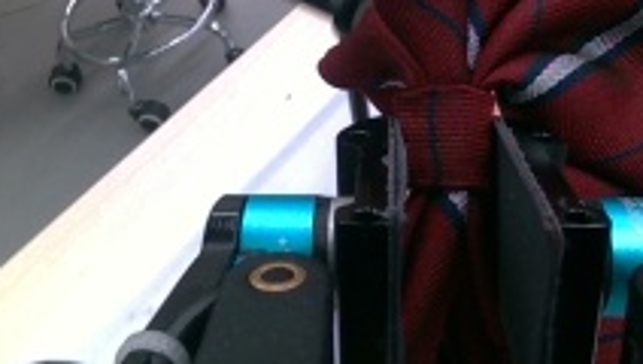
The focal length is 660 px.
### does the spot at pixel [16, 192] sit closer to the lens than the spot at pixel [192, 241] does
no

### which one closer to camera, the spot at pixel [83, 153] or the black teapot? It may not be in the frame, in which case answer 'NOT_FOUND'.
NOT_FOUND

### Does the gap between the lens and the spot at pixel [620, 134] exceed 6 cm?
yes

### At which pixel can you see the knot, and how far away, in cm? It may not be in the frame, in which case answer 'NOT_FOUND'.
[438, 101], 9.1 cm

